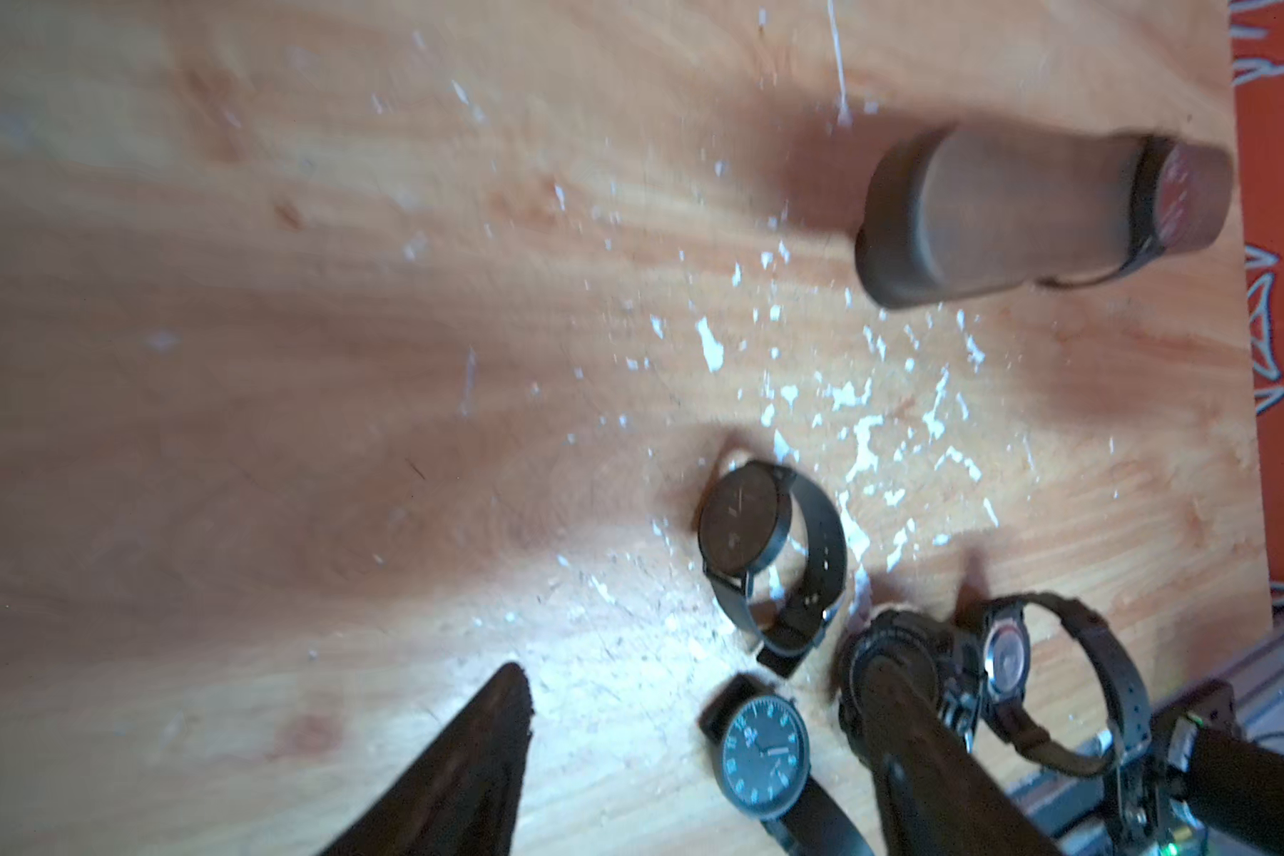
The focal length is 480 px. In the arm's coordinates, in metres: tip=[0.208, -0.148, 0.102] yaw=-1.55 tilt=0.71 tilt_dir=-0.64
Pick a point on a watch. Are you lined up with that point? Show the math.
Watch: pixel (749, 503)
Where the gripper would land if lowered straight down: (579, 583)
Error right in the image ~ 0.056 m
Error up in the image ~ 0.026 m
Image right, in the arm's axes = (cos(yaw), sin(yaw)) = (cos(-1.55), sin(-1.55)) = (0.021, -1.000)
Image up, in the arm's axes = (-sin(yaw), cos(yaw)) = (1.000, 0.021)
Move = error right * image right + error up * image up = 0.056 * (0.021, -1.000) + 0.026 * (1.000, 0.021) = (0.027, -0.055) m
New position = tip + move = (0.208, -0.148) + (0.027, -0.055) = (0.235, -0.203) m
Distance to move = sqrt(0.027**2 + (-0.055)**2) = 0.061 m
Lined up (within 0.02 m)? 0.061 >= 0.02, so no
